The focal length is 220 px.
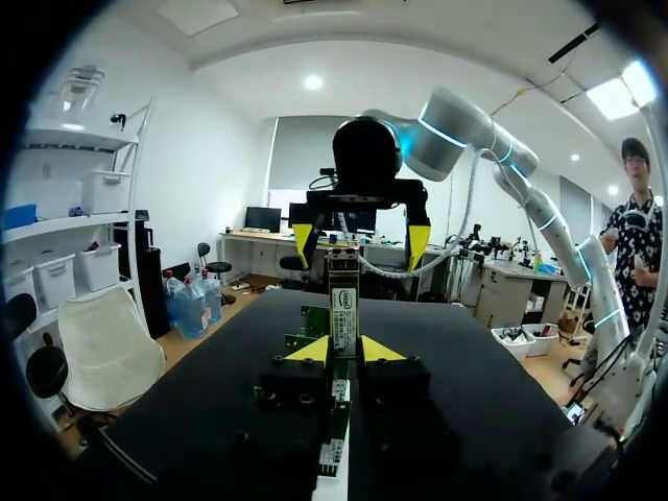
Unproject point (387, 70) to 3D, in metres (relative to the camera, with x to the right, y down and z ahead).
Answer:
(0.435, -1.849, 1.587)

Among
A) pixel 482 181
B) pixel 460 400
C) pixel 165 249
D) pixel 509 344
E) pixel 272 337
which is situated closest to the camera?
pixel 460 400

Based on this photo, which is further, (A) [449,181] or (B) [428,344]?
(A) [449,181]

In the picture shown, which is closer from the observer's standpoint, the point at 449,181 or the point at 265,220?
the point at 449,181

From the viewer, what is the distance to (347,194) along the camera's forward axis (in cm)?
25.2

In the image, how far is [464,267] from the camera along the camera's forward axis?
2.347 m

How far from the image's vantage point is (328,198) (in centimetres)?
25.6

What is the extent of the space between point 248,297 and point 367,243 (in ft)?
5.236

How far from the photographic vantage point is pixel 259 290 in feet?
8.986

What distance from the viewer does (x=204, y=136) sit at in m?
1.883

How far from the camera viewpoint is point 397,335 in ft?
1.622

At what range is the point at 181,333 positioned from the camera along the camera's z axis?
4.633 ft

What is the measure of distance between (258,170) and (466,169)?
321.4 centimetres

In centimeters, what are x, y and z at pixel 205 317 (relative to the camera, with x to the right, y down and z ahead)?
(-118.7, 53.4, 154.9)

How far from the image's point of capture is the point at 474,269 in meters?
2.107

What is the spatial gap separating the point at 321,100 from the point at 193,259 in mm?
2555

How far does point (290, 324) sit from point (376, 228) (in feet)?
8.659

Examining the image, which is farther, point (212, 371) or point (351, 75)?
point (351, 75)

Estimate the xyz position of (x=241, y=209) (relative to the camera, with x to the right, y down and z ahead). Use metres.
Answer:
(-1.556, -0.698, 3.029)

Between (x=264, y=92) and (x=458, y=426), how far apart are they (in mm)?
3183

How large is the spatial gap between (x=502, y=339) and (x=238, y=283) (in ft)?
10.608

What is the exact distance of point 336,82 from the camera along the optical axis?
6.318 feet

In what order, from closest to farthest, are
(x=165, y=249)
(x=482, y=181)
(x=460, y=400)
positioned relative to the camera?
1. (x=460, y=400)
2. (x=165, y=249)
3. (x=482, y=181)
